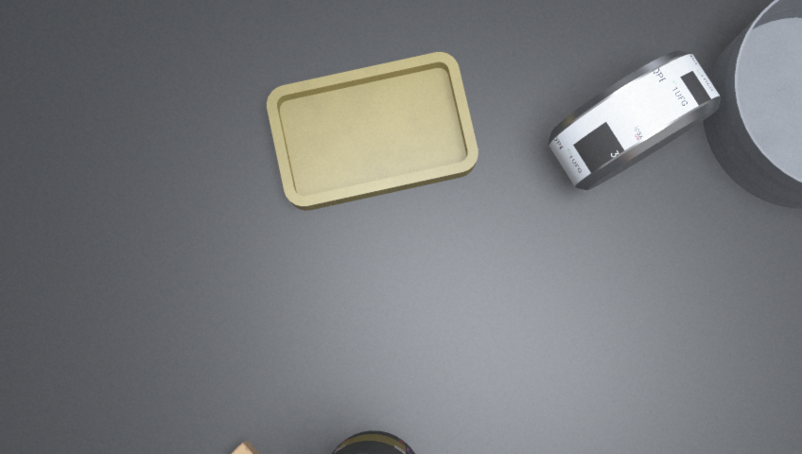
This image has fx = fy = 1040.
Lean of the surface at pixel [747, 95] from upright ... 90°
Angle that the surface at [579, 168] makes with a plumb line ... 19°
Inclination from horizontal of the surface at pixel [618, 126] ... 24°
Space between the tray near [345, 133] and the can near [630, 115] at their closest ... 3.9 cm
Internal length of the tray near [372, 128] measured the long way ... 9.5 cm
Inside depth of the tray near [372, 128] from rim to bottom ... 1.2 cm
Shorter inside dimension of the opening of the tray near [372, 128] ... 5.7 cm
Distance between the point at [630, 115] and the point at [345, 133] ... 16.1 cm
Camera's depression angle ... 83°
